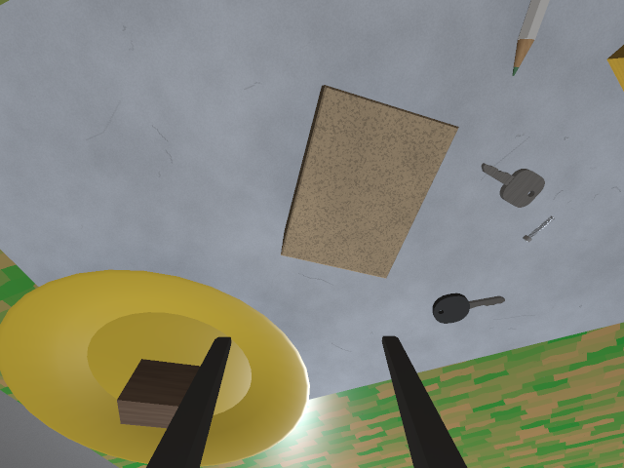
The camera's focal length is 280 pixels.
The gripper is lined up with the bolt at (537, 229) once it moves 15 cm to the right and 2 cm up.
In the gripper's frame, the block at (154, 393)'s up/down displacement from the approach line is 10 cm down.
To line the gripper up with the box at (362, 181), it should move 3 cm to the right and 6 cm up.
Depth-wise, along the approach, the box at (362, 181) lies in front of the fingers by 4 cm.
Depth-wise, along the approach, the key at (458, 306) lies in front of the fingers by 7 cm.
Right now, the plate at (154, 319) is 14 cm from the gripper tips.
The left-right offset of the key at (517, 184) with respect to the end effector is 13 cm to the right.
